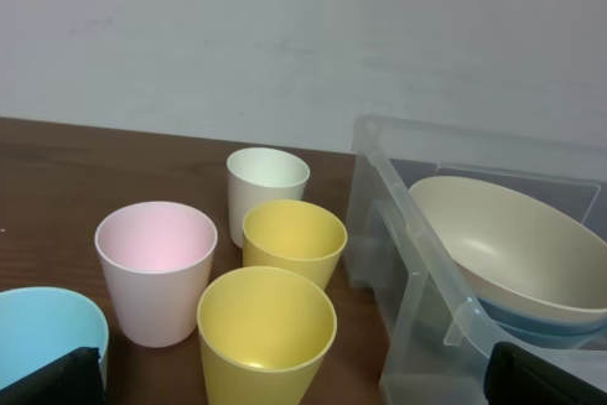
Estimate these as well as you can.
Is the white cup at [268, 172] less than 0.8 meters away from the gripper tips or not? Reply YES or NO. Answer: YES.
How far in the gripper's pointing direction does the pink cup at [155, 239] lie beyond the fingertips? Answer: ~7.4 inches.
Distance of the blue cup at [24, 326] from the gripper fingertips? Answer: ~7.1 inches.
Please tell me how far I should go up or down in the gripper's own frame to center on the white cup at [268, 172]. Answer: Down 2.2 inches.
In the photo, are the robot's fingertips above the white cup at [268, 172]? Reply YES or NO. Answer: NO.
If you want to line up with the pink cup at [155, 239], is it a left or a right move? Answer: Left.
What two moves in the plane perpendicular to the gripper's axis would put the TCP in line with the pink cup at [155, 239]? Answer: Left 3.8 inches, down 2.7 inches.
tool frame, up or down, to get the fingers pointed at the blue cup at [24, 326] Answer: Down.
